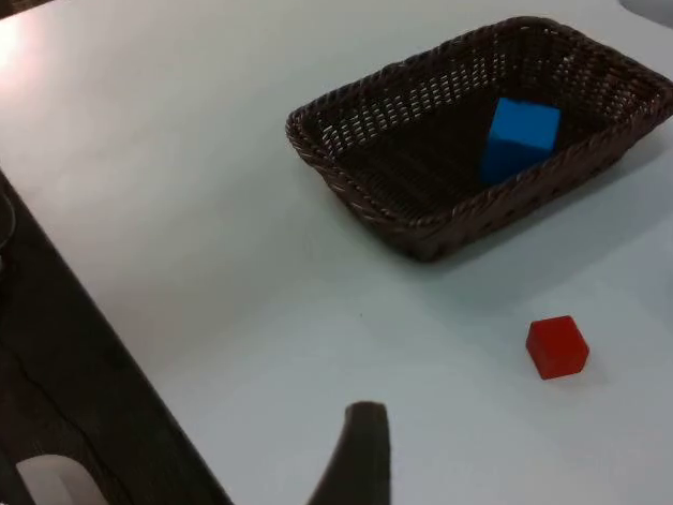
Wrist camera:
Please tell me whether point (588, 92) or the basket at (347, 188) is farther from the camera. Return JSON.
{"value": "point (588, 92)"}
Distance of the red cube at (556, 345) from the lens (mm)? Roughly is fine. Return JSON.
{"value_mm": 431}
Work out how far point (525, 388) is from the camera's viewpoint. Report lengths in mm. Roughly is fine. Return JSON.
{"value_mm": 442}
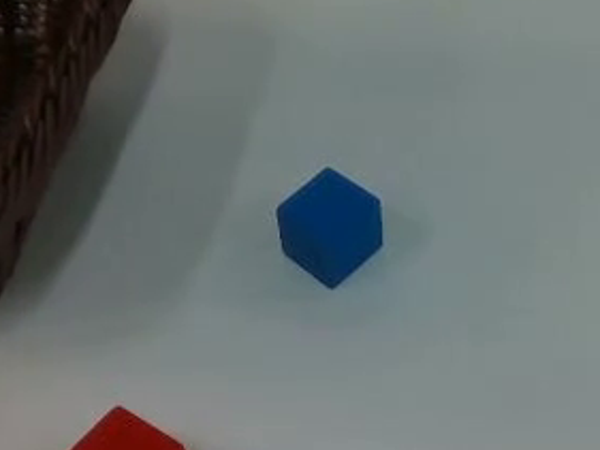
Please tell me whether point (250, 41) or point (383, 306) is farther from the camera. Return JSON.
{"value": "point (250, 41)"}
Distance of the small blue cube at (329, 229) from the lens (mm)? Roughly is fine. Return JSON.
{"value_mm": 493}
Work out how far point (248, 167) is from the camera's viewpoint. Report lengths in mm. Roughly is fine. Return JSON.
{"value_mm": 559}
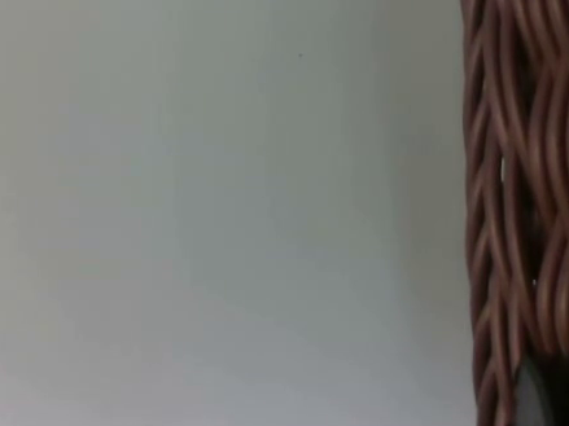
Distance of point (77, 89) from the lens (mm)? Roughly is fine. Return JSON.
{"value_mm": 261}
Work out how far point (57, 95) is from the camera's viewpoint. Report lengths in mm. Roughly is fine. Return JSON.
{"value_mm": 259}
